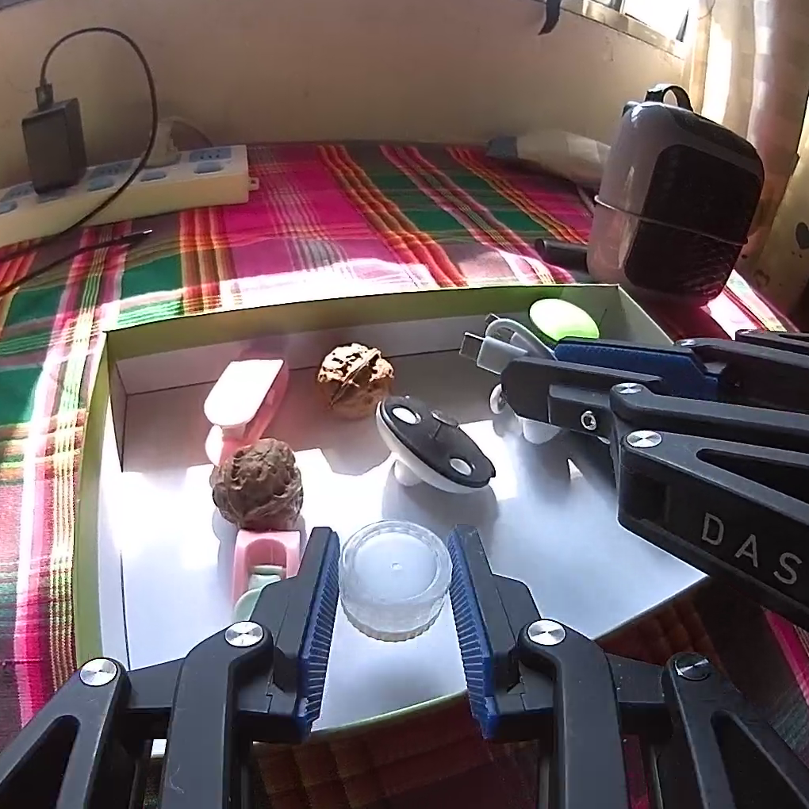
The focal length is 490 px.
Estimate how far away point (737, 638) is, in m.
0.141
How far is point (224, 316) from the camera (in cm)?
17.3
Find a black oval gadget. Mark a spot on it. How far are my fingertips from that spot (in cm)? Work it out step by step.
Where the fingertips would meet: at (391, 542), depth ~ 13.1 cm
Black oval gadget: at (439, 443), depth ~ 16.3 cm
Ahead = object depth - fingertip depth = 16.3 - 13.1 = 3.2 cm
Right of the fingertips ~ 1.6 cm
Down from the fingertips ~ -2.5 cm
Total distance = sqrt(ahead**2 + right**2 + down**2) = sqrt(3.2**2 + 1.6**2 + (-2.5)**2) = 4.4 cm
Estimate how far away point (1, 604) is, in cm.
11.7
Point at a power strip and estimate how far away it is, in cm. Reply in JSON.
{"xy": [16, 214], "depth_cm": 25.5}
